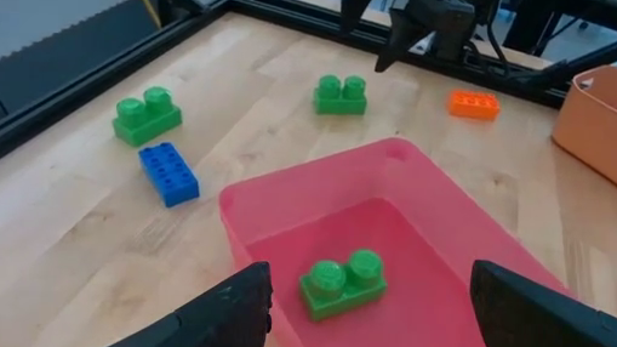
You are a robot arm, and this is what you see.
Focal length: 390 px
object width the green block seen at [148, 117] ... 40 millimeters
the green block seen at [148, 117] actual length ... 62 millimeters
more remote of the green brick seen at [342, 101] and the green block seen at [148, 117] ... the green brick
